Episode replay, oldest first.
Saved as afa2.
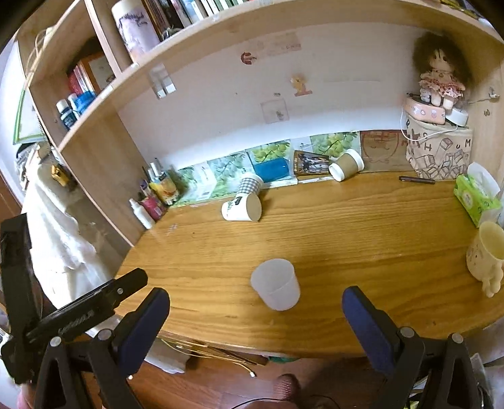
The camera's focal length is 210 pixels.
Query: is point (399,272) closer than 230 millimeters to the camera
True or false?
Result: False
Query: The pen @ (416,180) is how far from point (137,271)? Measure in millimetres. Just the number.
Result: 631
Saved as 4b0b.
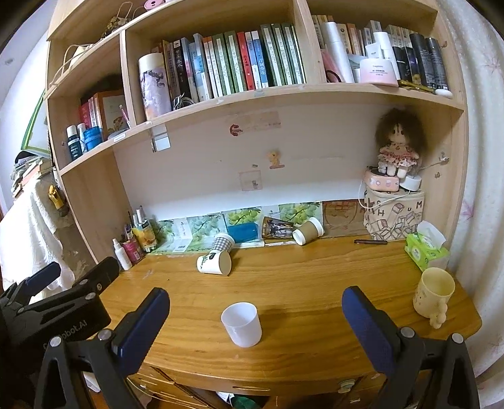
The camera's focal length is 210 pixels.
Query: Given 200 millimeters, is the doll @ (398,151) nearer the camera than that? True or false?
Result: False
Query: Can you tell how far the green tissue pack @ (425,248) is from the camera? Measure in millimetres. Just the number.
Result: 400
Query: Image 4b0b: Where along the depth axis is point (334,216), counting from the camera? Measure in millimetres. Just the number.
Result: 715
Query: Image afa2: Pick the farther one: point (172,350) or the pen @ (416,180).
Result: point (172,350)
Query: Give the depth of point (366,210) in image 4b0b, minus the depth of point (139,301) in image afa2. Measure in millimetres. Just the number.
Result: 189
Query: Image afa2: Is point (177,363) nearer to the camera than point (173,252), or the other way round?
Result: point (173,252)
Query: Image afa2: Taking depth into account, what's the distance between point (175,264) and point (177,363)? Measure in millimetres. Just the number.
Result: 765
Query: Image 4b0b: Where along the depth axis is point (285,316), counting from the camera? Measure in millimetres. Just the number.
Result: 405
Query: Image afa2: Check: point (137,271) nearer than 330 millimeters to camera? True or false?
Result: True
